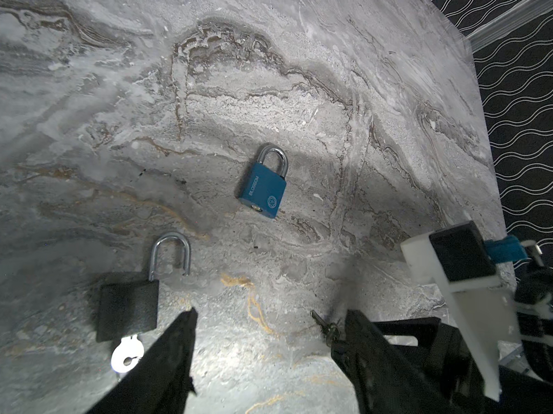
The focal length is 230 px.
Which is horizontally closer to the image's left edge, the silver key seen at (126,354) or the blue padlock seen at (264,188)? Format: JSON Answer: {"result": "the silver key"}
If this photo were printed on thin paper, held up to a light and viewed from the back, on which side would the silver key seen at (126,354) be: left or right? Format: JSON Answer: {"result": "right"}
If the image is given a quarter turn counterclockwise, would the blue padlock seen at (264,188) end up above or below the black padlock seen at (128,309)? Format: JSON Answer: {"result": "above"}
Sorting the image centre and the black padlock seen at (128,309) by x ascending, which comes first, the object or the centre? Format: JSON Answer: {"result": "the object"}
